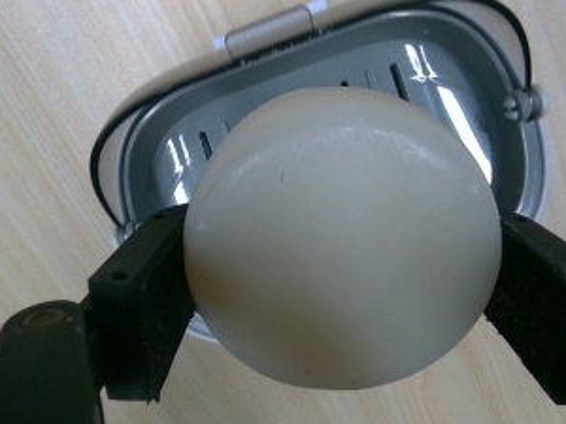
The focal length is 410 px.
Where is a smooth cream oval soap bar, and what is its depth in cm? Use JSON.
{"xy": [342, 234], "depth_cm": 7.3}
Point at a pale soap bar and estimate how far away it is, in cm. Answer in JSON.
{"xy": [342, 272], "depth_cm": 7.5}
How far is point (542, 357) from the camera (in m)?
0.074
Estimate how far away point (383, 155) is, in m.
0.069
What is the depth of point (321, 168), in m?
0.069
